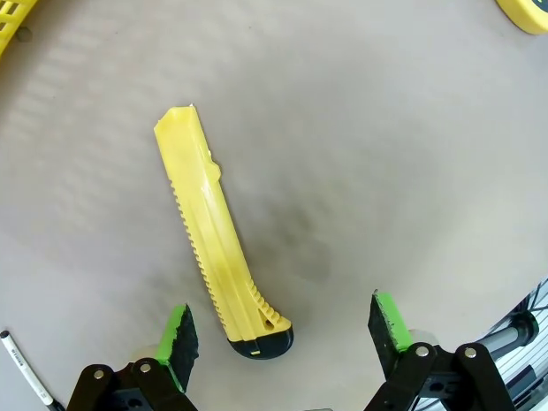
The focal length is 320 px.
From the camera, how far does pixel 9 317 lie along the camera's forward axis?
0.188 m

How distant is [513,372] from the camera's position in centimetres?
41.9

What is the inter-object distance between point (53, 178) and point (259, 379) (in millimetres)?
185

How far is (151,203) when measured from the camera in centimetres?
15.8

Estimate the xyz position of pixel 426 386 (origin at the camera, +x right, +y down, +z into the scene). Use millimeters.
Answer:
(54, 64, 91)

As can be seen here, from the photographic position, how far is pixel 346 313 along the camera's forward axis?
180 millimetres

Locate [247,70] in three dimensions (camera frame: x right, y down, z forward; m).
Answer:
(-0.012, -0.063, 0.139)

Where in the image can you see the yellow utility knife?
(214, 249)

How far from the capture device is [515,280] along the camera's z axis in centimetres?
17.9

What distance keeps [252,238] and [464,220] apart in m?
0.122

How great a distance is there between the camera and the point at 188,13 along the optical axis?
129 millimetres

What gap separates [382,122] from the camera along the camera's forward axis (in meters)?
0.147

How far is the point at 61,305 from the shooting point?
0.181 metres

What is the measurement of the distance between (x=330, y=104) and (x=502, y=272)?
162 millimetres

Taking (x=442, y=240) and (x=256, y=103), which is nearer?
(x=256, y=103)

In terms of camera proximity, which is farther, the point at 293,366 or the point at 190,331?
the point at 293,366

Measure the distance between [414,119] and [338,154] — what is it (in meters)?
0.044

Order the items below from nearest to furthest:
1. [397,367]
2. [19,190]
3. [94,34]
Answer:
[397,367] → [94,34] → [19,190]
